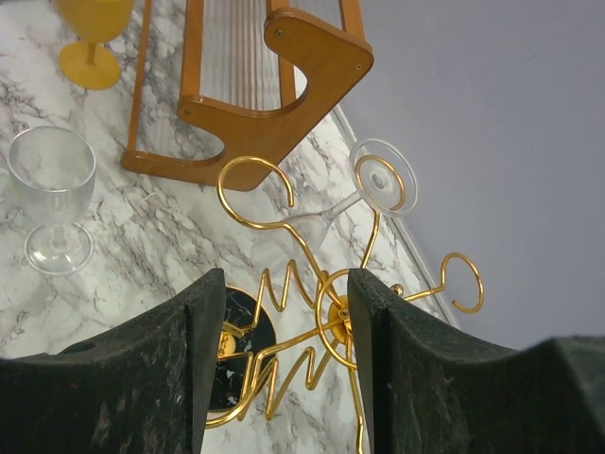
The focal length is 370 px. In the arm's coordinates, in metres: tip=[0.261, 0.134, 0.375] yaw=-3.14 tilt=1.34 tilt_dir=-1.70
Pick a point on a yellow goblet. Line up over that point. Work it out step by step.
Yellow goblet: pixel (97, 21)
Where the gripper would land: (140, 355)
Error right in the image ≈ -0.120 m
Error up in the image ≈ 0.334 m
Image right, in the arm's axes = (cos(yaw), sin(yaw)) = (cos(-3.14), sin(-3.14)) = (-1.000, -0.002)
Image up, in the arm's axes = (-sin(yaw), cos(yaw)) = (0.002, -1.000)
Move = error right · image right + error up · image up = -0.120 · (-1.000, -0.002) + 0.334 · (0.002, -1.000) = (0.121, -0.334) m
Goal = tip + move = (0.261, 0.134) + (0.121, -0.334) = (0.382, -0.200) m
Distance to move = √(0.121² + (-0.334)²) = 0.355 m
Lined up to begin with (within 0.02 m)? 0.355 ≥ 0.02, so no
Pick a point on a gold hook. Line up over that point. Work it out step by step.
Gold hook: pixel (474, 269)
Where the gripper would land: (140, 355)
Error right in the image ≈ 0.209 m
Error up in the image ≈ 0.052 m
Image right, in the arm's axes = (cos(yaw), sin(yaw)) = (cos(-3.14), sin(-3.14)) = (-1.000, -0.002)
Image up, in the arm's axes = (-sin(yaw), cos(yaw)) = (0.002, -1.000)
Move = error right · image right + error up · image up = 0.209 · (-1.000, -0.002) + 0.052 · (0.002, -1.000) = (-0.209, -0.052) m
Goal = tip + move = (0.261, 0.134) + (-0.209, -0.052) = (0.052, 0.082) m
Distance to move = √((-0.209)² + (-0.052)²) = 0.215 m
Lined up to begin with (within 0.02 m)? 0.215 ≥ 0.02, so no
